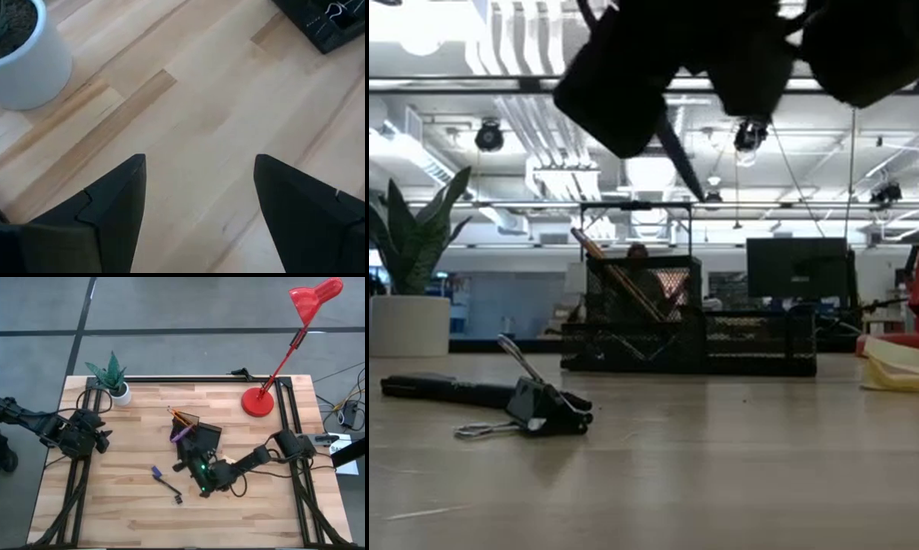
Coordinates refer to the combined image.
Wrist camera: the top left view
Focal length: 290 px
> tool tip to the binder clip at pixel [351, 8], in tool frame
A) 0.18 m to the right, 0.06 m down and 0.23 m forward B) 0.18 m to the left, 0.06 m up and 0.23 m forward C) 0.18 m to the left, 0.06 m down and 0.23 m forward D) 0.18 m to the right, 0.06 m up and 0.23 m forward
D
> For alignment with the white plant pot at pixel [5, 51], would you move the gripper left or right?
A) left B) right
A
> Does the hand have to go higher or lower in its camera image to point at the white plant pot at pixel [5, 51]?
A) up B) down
A
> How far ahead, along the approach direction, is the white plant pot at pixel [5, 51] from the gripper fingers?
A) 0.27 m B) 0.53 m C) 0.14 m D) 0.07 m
C
